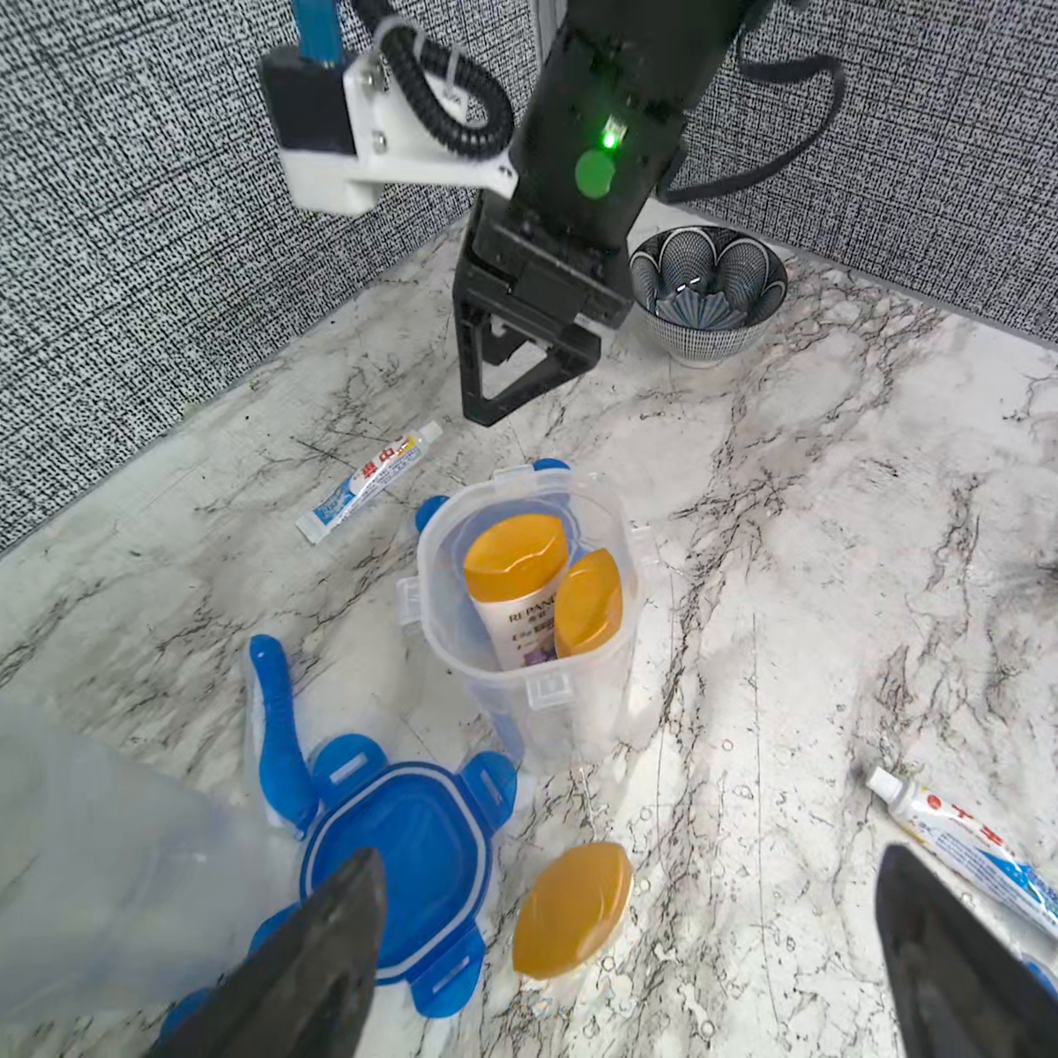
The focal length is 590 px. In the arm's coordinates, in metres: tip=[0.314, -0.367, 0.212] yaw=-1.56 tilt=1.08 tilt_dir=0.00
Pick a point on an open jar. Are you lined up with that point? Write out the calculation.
Open jar: pixel (529, 596)
Spot straight below the gripper: (611, 918)
Offset right in the picture ≈ -0.032 m
Offset up in the picture ≈ 0.100 m
Picture right, in the arm's axes = (cos(yaw), sin(yaw)) = (cos(-1.56), sin(-1.56)) = (0.011, -1.000)
Picture up, in the arm's axes = (-sin(yaw), cos(yaw)) = (1.000, 0.011)
Move = offset right × picture right + offset up × picture up = -0.032 × (0.011, -1.000) + 0.100 × (1.000, 0.011) = (0.100, 0.033) m
Target = tip + move = (0.314, -0.367) + (0.100, 0.033) = (0.414, -0.334) m
Distance to move = √(0.100² + 0.033²) = 0.105 m
Lined up (within 0.02 m)? 0.105 ≥ 0.02, so no
